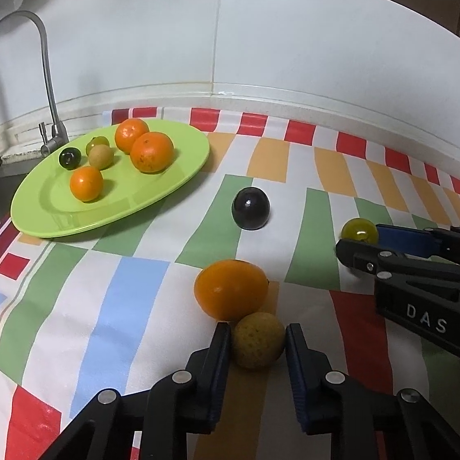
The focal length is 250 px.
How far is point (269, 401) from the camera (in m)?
0.108
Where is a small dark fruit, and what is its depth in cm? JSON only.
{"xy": [69, 157], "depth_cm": 20.0}
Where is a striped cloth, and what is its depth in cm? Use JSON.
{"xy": [129, 283], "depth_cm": 14.0}
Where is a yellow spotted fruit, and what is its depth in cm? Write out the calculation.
Pixel: (259, 345)
Edge pixels: (257, 311), (260, 370)
Size in the image = √((260 - 257)² + (370 - 311)²) = 59 px
True size ≈ 2.7 cm
Distance = focal length × true size / size in the image = 250 × 2.7 / 59 = 11.4 cm
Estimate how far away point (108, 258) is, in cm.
15.1
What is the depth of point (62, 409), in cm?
8.6
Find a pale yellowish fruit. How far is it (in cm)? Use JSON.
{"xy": [101, 156], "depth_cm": 20.1}
